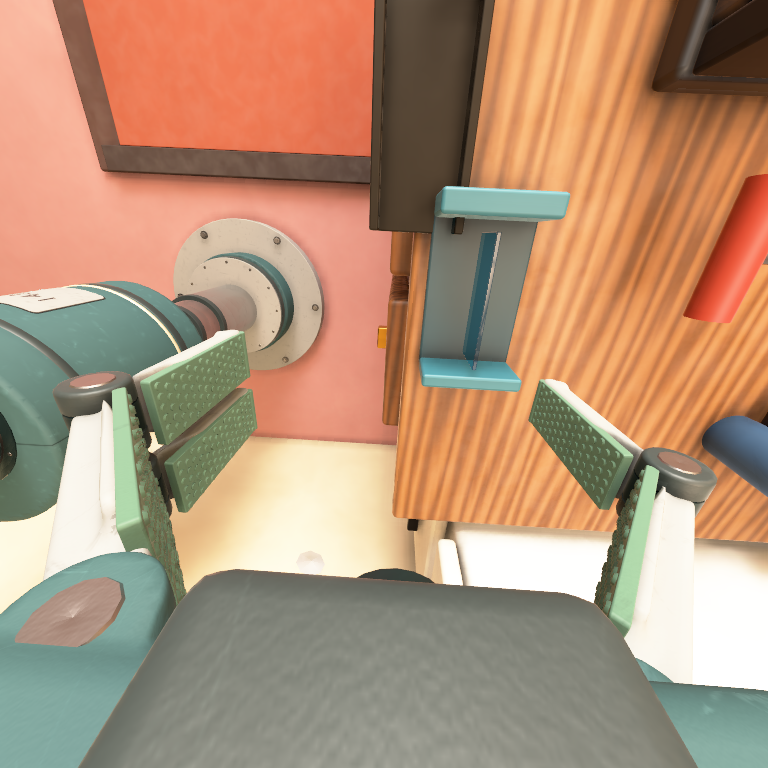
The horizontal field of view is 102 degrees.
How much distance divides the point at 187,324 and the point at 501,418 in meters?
0.63

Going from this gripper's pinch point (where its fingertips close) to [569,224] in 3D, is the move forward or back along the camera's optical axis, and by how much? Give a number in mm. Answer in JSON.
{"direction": "forward", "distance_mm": 189}

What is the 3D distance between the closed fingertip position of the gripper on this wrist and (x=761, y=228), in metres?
0.35

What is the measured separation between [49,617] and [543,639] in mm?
57

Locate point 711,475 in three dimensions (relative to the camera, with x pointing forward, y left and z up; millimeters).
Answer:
(100, -105, -29)

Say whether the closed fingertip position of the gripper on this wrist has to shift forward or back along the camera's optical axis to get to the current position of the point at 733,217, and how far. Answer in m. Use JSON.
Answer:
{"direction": "forward", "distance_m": 0.100}

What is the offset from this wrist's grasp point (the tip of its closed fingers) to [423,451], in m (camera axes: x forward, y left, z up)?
(0.337, -0.061, -0.106)

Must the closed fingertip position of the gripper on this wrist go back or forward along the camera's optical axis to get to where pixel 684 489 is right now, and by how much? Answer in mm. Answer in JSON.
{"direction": "back", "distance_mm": 77}

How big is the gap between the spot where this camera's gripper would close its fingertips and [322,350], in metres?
1.16

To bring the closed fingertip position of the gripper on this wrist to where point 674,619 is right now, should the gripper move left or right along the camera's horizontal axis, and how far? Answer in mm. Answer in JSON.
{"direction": "right", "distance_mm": 57}

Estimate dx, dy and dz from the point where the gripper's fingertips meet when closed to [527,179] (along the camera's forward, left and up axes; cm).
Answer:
(17.2, -15.6, 23.3)

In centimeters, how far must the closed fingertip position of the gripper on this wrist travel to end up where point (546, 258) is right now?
32.5

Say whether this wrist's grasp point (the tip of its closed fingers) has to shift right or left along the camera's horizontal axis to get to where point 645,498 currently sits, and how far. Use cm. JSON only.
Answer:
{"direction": "right", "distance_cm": 7.1}

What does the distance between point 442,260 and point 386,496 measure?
1003 mm

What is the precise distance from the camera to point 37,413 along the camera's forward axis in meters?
0.37

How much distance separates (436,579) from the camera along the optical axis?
58.0 centimetres

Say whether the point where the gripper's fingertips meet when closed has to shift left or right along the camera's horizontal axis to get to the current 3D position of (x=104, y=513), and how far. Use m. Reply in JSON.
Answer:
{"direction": "left", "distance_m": 0.056}

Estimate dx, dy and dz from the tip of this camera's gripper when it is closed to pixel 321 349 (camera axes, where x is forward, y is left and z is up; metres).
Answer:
(1.118, 0.264, 0.148)

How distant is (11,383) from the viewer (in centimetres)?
35.4

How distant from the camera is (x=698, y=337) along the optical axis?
415mm
